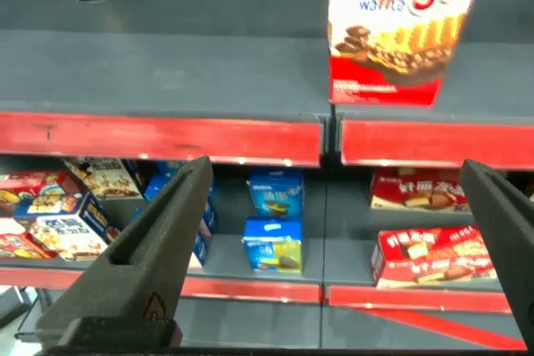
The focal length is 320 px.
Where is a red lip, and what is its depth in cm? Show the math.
Position in the image: (158, 133)
Edges: (160, 159), (161, 117)
Size in pixels = √((161 - 160)² + (159 - 117)²) = 42 px
True size ≈ 4.1 cm
Distance from the camera = focal length × true size / size in pixels = 320 × 4.1 / 42 = 31.2 cm
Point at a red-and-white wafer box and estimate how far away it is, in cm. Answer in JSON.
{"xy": [393, 49], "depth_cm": 25.1}
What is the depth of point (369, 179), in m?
0.730
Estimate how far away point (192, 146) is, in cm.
30.4
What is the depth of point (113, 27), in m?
0.399
